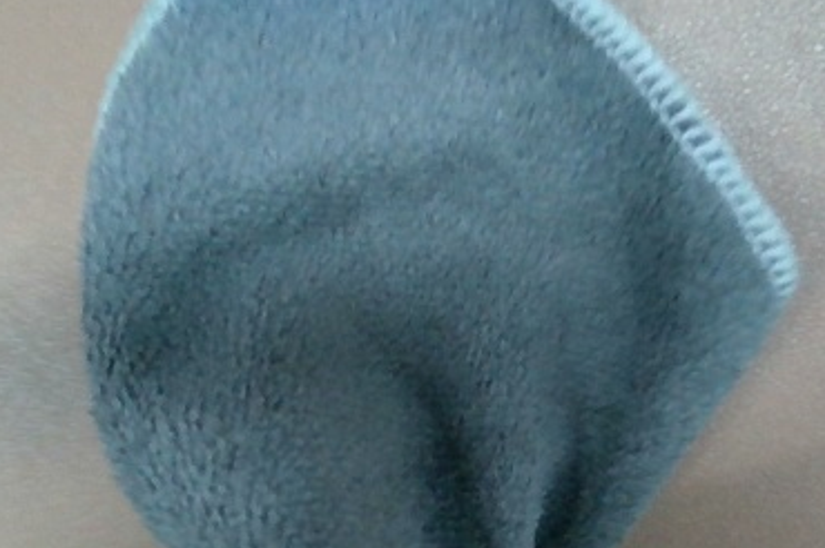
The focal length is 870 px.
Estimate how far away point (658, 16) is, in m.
0.138
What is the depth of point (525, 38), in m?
0.140
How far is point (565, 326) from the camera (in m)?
0.144
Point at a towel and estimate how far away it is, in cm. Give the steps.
Location: (438, 270)
Edge pixels: (118, 476), (732, 158)
Size in pixels = √((732 - 118)² + (476 - 158)²) = 691 px
Physical size ≈ 11.3 cm
Distance from the camera = focal length × physical size / size in pixels = 870 × 11.3 / 691 = 14.2 cm
